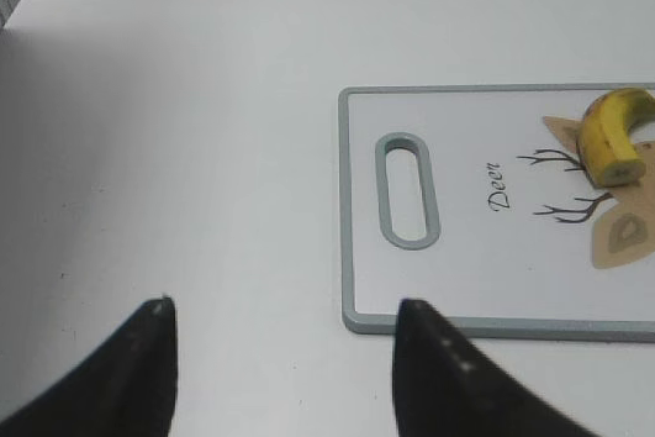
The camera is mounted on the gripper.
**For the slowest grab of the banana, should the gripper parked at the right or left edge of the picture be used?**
Left.

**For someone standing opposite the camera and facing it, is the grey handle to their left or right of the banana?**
Right.

